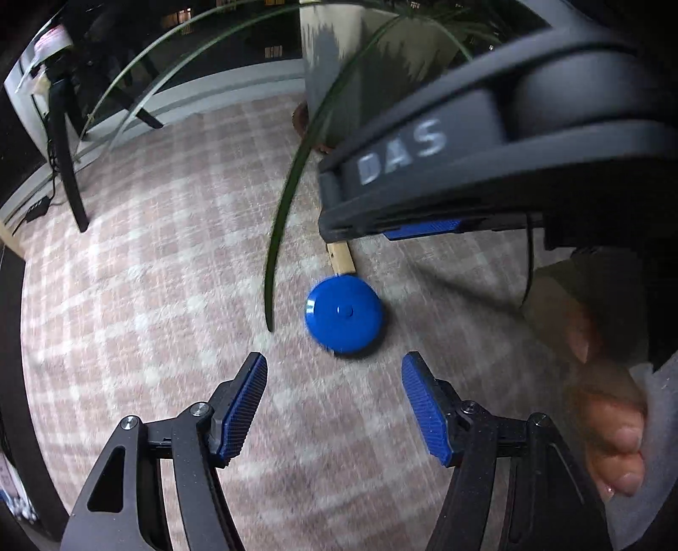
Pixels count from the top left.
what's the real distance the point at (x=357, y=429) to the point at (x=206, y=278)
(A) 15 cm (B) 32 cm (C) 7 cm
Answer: (A) 15 cm
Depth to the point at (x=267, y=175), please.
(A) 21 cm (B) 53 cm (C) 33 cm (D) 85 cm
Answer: (A) 21 cm
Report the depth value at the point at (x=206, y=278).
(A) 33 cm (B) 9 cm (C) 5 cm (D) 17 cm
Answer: (D) 17 cm
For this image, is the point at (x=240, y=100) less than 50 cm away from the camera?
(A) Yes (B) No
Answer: (A) Yes
